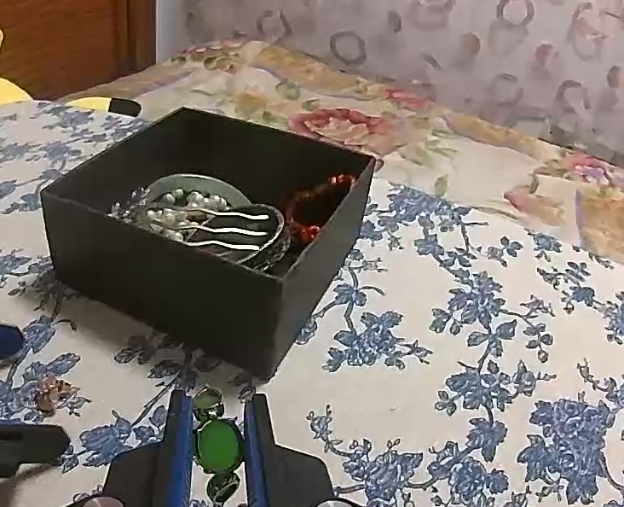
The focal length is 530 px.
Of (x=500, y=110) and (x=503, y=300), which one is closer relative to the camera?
(x=503, y=300)

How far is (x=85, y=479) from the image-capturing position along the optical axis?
0.564 ft

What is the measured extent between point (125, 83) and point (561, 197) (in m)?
1.04

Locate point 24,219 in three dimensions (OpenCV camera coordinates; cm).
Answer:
(-18.0, -2.3, 29.6)

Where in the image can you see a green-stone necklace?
[217, 448]

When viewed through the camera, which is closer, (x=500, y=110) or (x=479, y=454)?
(x=479, y=454)

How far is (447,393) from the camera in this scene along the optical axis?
0.23 metres

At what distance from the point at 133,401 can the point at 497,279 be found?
0.730 feet

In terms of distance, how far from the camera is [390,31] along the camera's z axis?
6.447 feet

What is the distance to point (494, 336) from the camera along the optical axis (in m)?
0.27

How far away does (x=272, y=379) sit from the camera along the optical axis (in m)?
0.23

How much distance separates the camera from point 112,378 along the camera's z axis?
213 millimetres

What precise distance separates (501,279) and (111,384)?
23.3 cm

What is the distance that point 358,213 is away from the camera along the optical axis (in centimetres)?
28.9

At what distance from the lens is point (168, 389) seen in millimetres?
213

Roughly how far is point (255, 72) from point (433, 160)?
0.53m

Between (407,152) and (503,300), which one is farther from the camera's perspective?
(407,152)

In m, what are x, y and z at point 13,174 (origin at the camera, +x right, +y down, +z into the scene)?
(-0.217, -0.061, 0.339)
